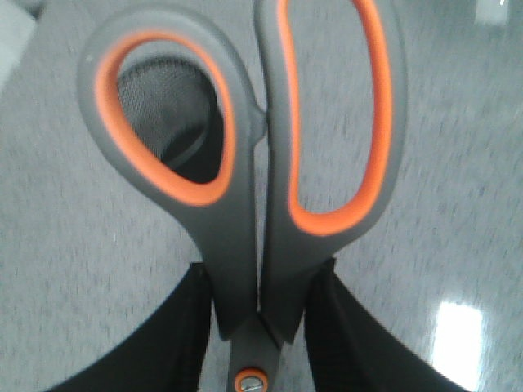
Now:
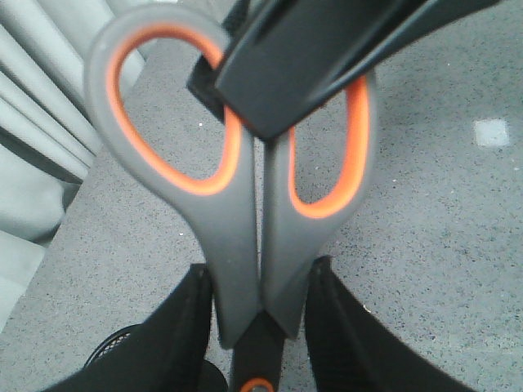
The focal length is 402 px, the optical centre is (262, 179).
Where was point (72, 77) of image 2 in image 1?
out of view
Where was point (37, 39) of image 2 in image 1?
out of view
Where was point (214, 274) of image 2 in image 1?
on the gripper
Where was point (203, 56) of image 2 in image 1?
moved
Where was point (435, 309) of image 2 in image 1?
[460, 89]
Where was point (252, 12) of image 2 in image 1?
moved
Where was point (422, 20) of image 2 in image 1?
moved
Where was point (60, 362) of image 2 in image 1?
[73, 126]
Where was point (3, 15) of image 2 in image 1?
out of view
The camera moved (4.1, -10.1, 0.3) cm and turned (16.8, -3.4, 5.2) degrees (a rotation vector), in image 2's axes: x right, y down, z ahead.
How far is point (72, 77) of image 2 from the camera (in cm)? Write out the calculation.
Match in image 1: out of view, so can't triangulate
Depth by eye: about 55.6 cm
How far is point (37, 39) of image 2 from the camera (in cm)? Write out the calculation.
Match in image 1: out of view, so can't triangulate
Depth by eye: about 47.6 cm
